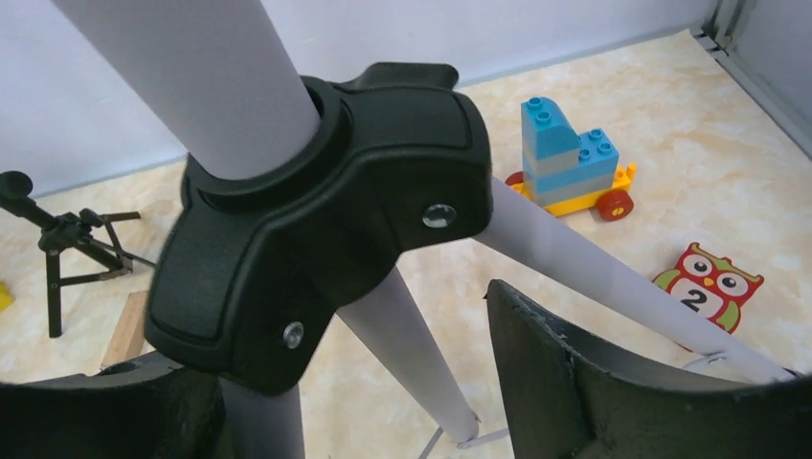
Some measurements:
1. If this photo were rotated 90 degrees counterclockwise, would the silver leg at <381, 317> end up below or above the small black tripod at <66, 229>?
above
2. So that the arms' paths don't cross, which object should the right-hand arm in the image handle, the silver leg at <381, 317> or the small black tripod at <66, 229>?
the silver leg
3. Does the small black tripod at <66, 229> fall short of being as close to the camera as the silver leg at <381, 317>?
yes
